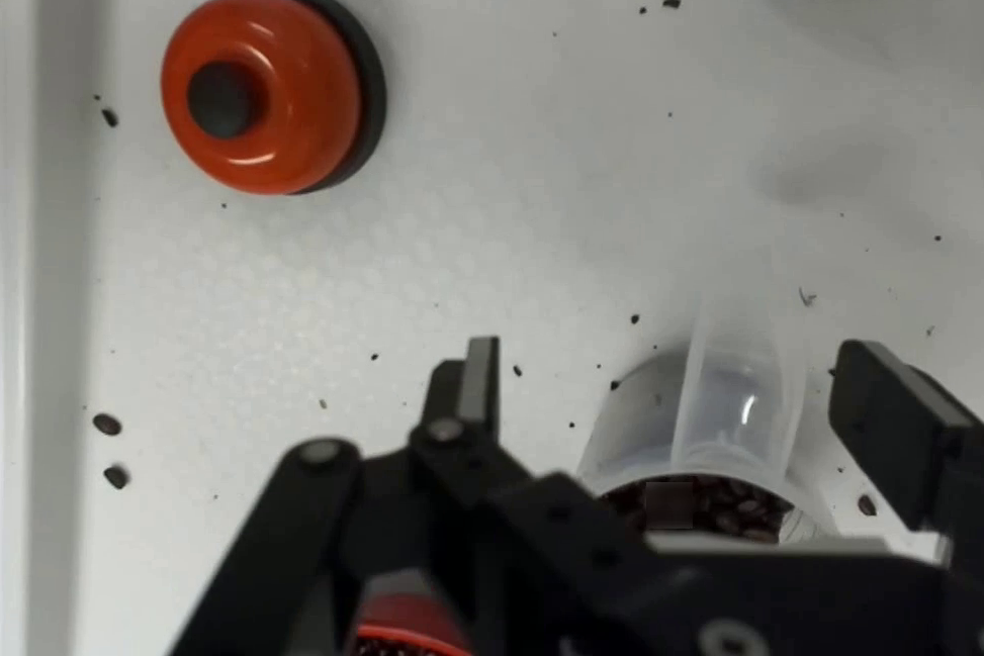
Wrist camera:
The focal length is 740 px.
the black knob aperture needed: 22 mm
